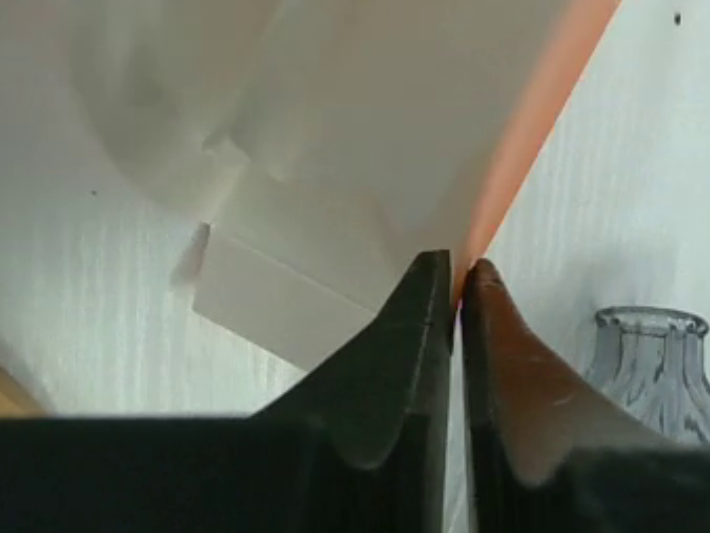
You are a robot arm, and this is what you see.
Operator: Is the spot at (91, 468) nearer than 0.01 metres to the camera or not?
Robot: nope
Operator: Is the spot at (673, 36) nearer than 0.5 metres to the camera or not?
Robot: yep
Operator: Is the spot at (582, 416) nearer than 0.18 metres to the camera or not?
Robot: yep
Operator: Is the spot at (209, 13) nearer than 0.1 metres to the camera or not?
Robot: nope
